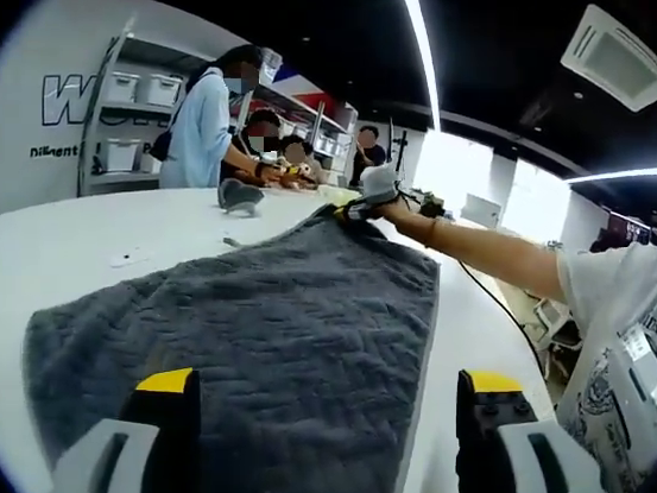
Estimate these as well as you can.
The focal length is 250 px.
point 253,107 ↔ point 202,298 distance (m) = 3.56
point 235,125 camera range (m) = 2.19
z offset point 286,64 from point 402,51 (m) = 0.73
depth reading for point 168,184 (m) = 1.00
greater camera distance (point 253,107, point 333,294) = point 253,107
